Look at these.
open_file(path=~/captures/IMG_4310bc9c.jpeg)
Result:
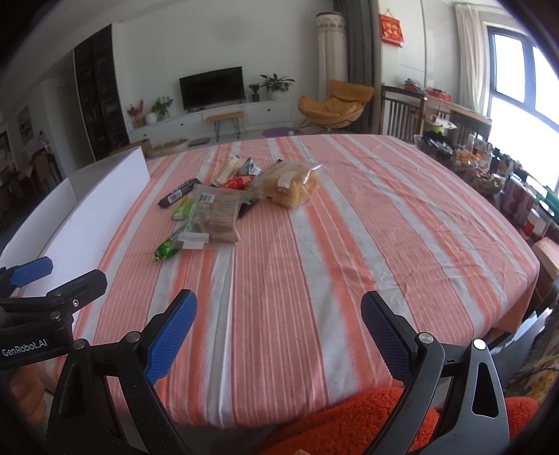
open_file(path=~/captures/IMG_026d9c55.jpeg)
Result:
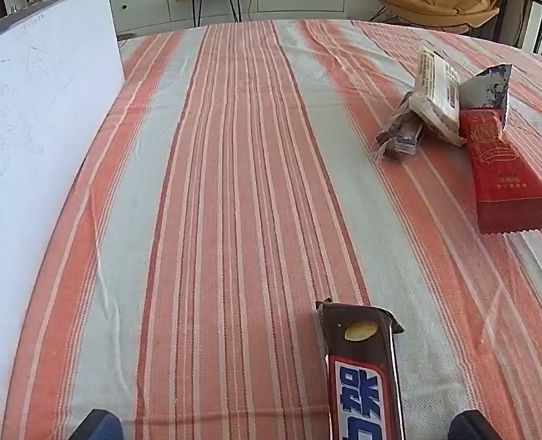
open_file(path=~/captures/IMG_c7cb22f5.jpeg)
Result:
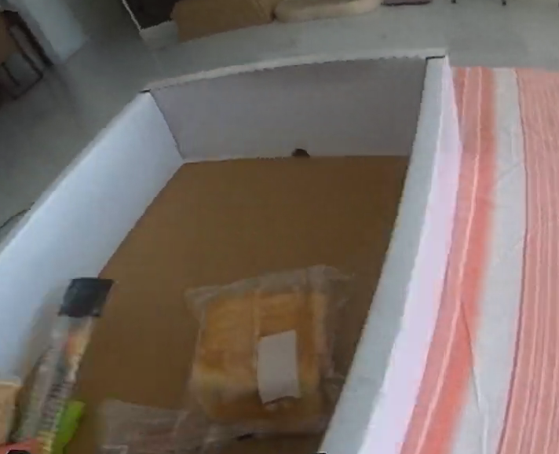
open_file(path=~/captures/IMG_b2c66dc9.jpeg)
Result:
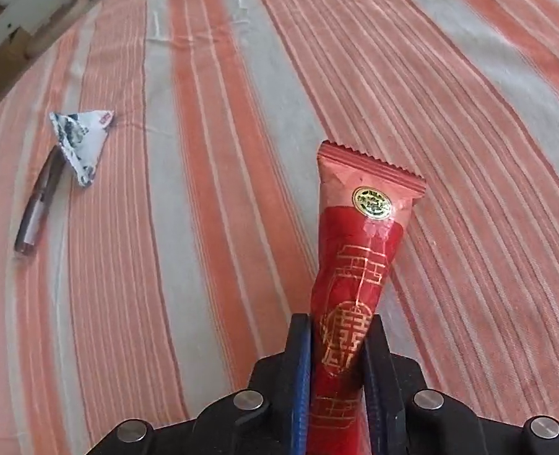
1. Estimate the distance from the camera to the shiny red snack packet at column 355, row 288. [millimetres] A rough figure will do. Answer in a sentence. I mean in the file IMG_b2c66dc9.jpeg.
It's roughly 108 mm from the lens.
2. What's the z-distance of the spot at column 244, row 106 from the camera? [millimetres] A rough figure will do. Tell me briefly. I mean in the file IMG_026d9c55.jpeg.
Close to 258 mm.
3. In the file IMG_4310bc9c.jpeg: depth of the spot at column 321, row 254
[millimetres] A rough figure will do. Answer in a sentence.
It's about 268 mm away.
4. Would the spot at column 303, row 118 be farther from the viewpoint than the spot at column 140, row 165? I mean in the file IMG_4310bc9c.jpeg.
yes
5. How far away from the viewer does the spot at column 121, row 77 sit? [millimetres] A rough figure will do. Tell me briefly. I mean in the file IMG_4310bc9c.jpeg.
About 1812 mm.
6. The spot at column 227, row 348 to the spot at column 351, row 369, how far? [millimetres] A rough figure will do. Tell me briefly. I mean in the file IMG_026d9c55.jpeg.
Around 44 mm.
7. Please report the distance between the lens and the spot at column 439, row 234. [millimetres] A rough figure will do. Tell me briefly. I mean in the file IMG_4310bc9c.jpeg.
275 mm, roughly.
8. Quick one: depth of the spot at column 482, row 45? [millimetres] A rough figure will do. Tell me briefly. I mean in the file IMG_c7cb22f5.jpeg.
1799 mm or so.
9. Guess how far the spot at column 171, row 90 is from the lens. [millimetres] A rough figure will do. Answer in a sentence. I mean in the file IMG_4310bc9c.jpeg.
Its depth is about 2226 mm.
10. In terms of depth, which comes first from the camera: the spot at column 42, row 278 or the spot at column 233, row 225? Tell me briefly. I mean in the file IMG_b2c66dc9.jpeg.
Looks like the spot at column 233, row 225.
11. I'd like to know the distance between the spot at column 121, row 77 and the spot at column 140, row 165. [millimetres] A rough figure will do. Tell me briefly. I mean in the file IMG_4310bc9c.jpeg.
2998 mm
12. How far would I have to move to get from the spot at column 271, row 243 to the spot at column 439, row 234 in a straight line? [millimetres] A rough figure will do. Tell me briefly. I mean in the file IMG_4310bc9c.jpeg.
approx 271 mm
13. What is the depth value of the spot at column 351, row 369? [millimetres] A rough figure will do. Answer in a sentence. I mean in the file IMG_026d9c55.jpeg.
The camera is 99 mm from the spot at column 351, row 369.
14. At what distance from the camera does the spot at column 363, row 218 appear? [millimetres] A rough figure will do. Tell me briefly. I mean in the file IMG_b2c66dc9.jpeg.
116 mm or so.
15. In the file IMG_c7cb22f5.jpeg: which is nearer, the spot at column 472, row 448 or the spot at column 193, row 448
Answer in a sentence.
The spot at column 472, row 448 is closer to the camera.
